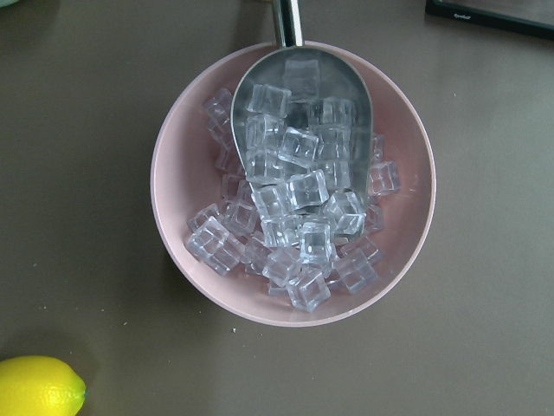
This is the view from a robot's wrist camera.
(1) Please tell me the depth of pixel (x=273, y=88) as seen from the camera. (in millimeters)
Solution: Approximately 286 mm.
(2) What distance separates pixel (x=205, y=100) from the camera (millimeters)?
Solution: Approximately 304 mm.
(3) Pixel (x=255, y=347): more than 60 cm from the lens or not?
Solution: No.
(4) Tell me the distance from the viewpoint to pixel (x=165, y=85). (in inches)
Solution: Approximately 15 in.
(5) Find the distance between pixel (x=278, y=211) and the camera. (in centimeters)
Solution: Approximately 29 cm.
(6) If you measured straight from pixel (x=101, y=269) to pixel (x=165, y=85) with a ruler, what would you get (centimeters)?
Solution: Approximately 18 cm.
